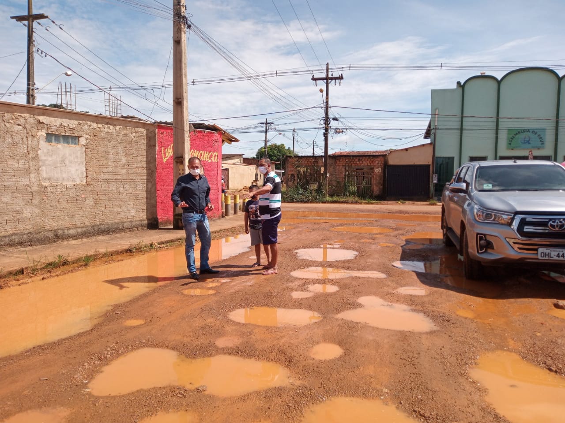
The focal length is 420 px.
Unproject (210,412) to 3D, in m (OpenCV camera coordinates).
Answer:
(-0.47, 1.31, 2.74)

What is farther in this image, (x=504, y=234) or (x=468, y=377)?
(x=504, y=234)

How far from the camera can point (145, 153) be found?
1132 cm

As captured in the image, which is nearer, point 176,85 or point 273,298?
point 273,298

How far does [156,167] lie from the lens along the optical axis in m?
11.6

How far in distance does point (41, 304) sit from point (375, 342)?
407 cm

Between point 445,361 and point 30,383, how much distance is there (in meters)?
3.23

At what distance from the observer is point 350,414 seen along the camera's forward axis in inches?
107

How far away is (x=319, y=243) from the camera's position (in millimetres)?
9367

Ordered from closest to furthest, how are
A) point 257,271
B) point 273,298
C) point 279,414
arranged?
point 279,414 → point 273,298 → point 257,271

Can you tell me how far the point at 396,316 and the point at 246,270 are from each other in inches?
115

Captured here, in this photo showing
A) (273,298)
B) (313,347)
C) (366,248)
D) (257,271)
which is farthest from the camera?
(366,248)

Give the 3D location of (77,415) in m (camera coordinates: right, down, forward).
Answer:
(-1.32, 1.32, 2.71)

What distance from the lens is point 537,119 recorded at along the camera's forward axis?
94.2 feet

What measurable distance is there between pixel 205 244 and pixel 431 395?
438 centimetres

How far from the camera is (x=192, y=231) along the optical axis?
6379 mm

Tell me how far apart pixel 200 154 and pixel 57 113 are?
4859 millimetres

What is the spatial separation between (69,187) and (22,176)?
107 centimetres

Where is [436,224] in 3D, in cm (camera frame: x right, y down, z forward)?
(486, 42, 1327)

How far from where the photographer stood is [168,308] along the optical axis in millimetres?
4922

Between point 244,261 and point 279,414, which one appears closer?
point 279,414

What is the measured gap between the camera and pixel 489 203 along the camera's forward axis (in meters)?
5.61

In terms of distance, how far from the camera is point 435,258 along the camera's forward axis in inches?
301
